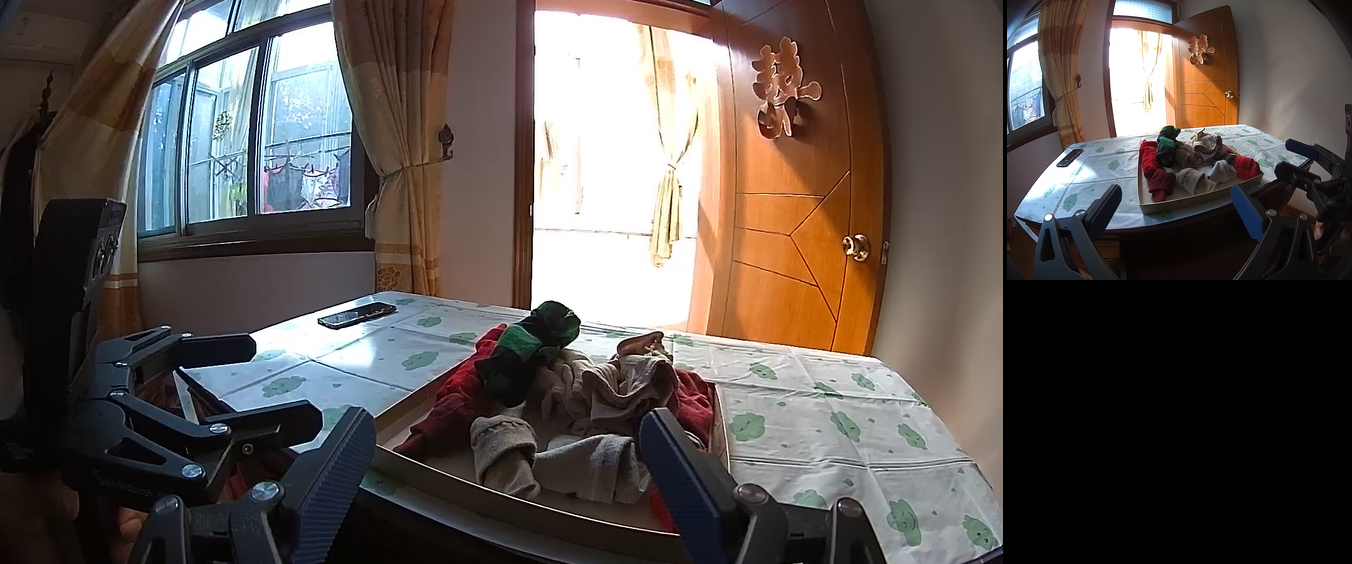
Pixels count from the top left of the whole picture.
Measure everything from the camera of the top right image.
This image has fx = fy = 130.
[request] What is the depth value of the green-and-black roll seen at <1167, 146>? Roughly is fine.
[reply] 346 mm
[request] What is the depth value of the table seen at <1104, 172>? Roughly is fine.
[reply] 366 mm
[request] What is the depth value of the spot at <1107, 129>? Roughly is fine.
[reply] 1133 mm
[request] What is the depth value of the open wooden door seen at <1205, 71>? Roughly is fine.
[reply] 1079 mm
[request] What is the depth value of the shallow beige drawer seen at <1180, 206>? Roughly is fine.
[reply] 237 mm
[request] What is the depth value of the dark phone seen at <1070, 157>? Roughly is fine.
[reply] 435 mm
